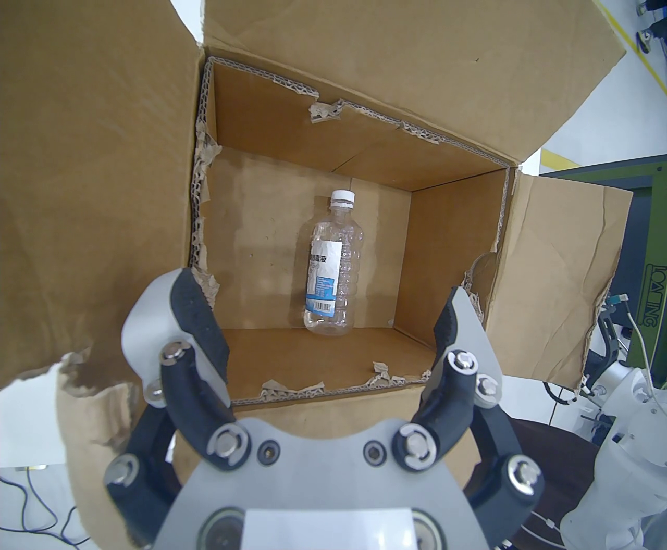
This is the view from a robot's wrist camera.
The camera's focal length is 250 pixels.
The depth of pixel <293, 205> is 33.1 centimetres.
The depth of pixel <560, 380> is 26.9 centimetres.
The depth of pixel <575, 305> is 25.9 centimetres.
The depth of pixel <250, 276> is 32.3 centimetres.
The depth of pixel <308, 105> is 18.7 centimetres.
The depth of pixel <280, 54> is 15.2 centimetres.
